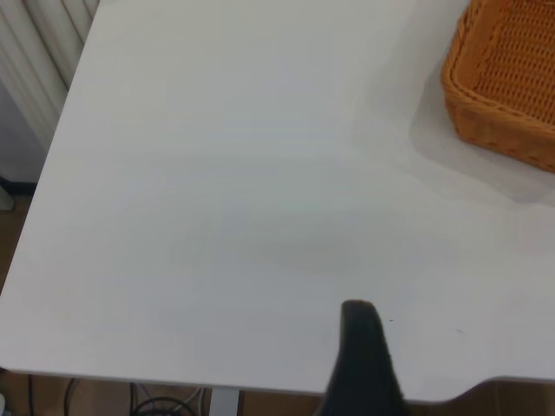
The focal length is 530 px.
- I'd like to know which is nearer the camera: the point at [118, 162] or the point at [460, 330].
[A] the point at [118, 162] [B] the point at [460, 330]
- B
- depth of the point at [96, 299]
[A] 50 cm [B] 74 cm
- A
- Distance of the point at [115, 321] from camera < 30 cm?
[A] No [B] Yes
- A
